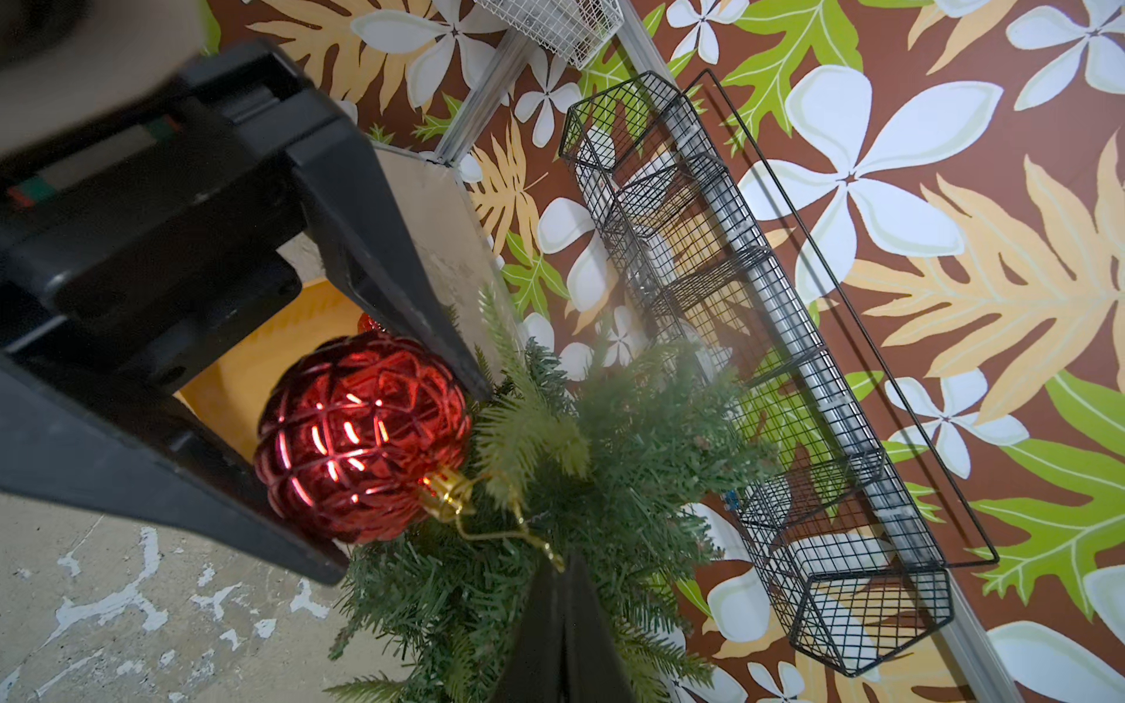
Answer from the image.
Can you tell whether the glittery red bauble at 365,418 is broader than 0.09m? no
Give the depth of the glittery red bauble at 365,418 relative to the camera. 10cm
